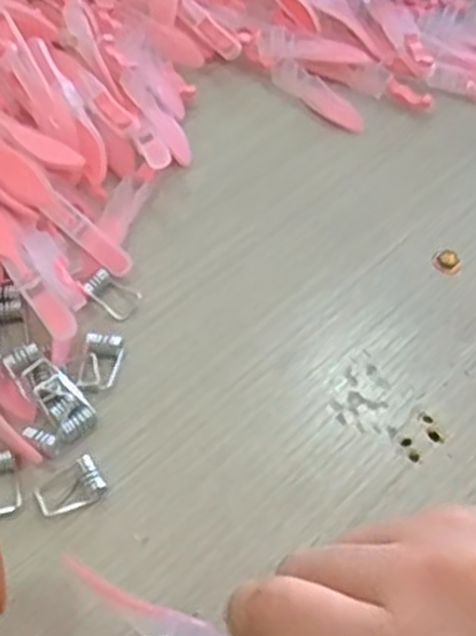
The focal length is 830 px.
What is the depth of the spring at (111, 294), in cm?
33.0
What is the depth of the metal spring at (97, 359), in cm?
31.0
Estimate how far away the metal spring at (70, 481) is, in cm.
28.0
